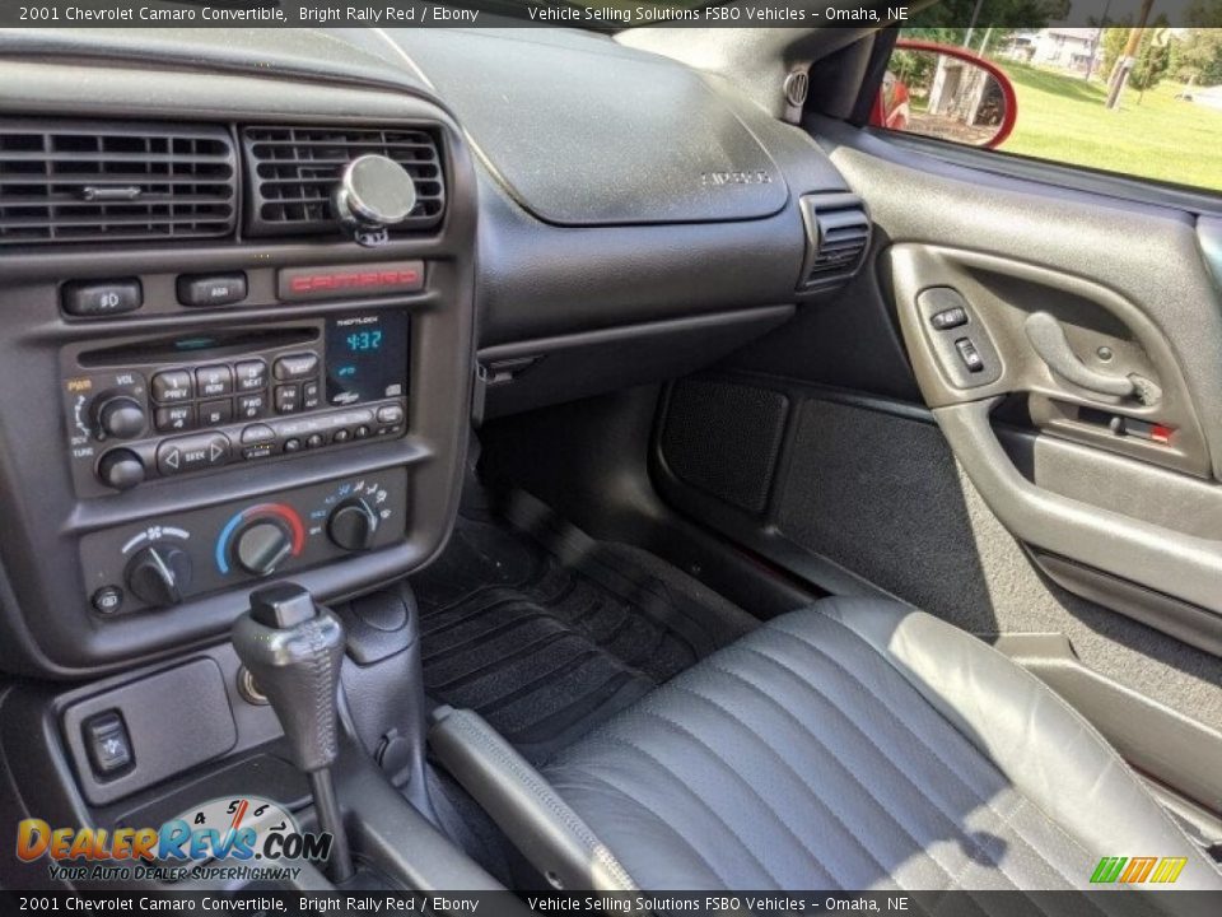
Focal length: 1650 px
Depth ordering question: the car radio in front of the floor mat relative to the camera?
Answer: Yes
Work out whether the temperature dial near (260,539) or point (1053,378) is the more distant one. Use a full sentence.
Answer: Comparing how far the temperature dial near (260,539) and point (1053,378) are from the camera, the farther is point (1053,378).
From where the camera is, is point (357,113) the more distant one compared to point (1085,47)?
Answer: No
